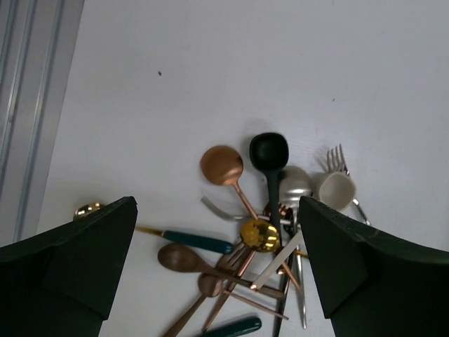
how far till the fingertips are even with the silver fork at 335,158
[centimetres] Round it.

Approximately 16 centimetres.

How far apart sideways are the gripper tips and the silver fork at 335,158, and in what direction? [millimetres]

Looks like 148 millimetres right.

